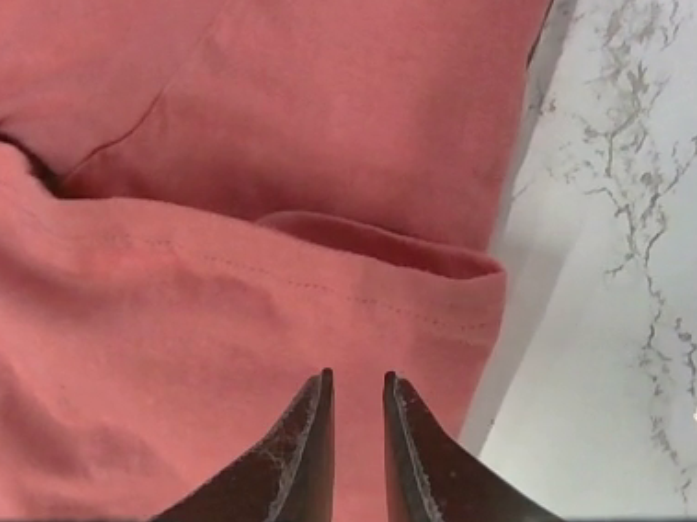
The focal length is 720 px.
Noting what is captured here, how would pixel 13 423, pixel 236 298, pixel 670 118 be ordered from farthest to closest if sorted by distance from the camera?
pixel 13 423
pixel 236 298
pixel 670 118

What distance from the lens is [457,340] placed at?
17.5 centimetres

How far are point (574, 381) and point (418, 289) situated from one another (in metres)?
0.049

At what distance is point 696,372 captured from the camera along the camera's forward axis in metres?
0.169

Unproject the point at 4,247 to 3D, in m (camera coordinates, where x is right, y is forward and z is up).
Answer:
(-0.105, 0.222, 0.004)

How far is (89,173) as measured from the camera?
23.0 centimetres

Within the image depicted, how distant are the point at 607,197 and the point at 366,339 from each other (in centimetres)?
6.8

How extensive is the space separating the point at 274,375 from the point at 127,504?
0.207ft

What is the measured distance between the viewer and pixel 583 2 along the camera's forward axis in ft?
0.566

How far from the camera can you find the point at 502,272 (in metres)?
0.166

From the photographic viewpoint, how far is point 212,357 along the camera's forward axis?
192 mm

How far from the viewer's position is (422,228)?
0.623ft

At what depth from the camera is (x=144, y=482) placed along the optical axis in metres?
0.205

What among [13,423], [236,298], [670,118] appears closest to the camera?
[670,118]

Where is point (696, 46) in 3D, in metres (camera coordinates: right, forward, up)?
(0.080, 0.164, 0.049)

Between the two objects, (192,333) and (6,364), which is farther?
(6,364)

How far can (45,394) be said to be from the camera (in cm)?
21.6

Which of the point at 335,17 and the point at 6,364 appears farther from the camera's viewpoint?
the point at 6,364

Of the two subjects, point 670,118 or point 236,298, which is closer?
point 670,118

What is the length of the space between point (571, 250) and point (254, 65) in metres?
0.102

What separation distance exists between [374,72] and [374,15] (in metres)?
0.015

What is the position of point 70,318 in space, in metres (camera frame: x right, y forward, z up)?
(-0.079, 0.207, -0.017)

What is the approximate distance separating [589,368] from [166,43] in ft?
0.500
